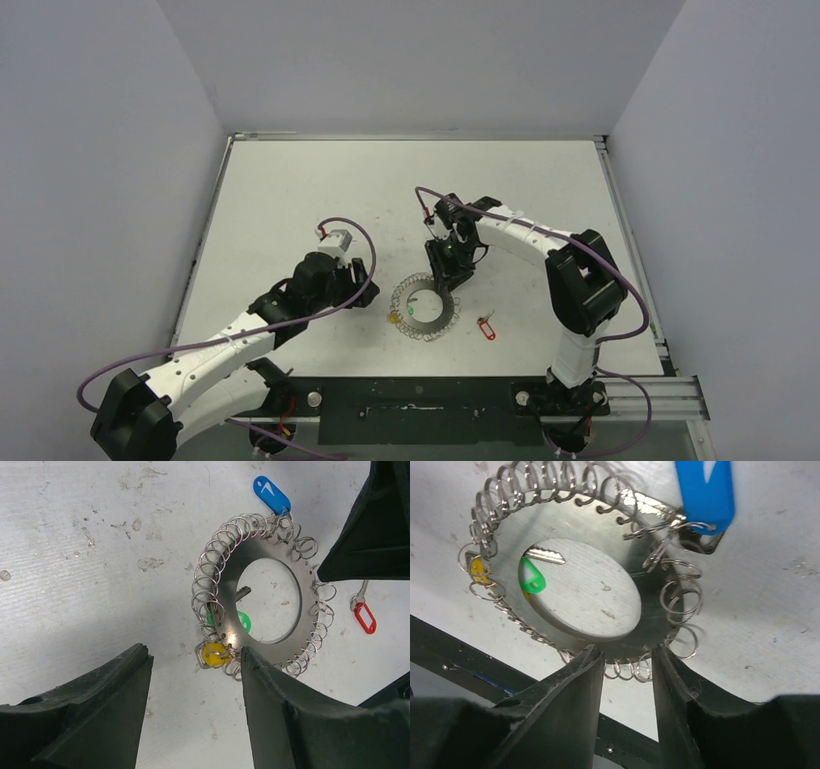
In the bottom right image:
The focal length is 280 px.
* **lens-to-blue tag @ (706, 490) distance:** 11.8 cm
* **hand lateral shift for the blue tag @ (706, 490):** 3.5 cm right
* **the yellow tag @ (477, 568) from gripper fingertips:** 13.4 cm
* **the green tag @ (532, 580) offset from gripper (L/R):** 6.7 cm left
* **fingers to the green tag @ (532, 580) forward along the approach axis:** 6.4 cm
